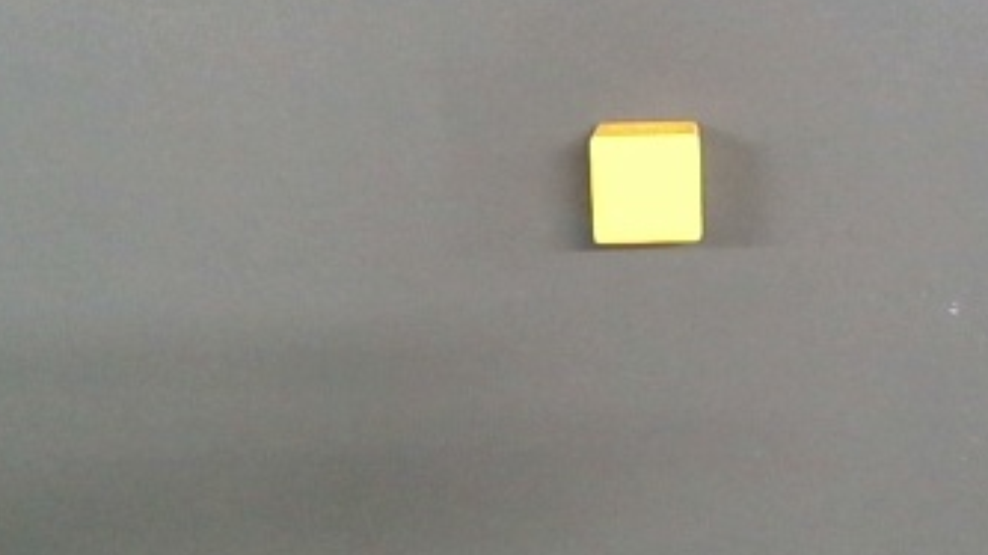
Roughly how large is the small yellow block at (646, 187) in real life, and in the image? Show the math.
Actual size ≈ 5.4 cm
Opposite edges: (646, 123), (646, 241)
Size in pixels = 241 − 123 = 118 px
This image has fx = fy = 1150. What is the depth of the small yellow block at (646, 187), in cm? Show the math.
Depth = focal length × actual size / size in pixels = 1150 × 5.4 / 118 = 52.6 cm
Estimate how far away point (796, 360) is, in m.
0.59
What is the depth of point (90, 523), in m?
0.63
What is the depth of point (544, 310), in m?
0.59
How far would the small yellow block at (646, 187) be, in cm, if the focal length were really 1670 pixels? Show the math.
Depth = focal length × actual size / size in pixels = 1670 × 5.4 / 118 = 76.4 cm
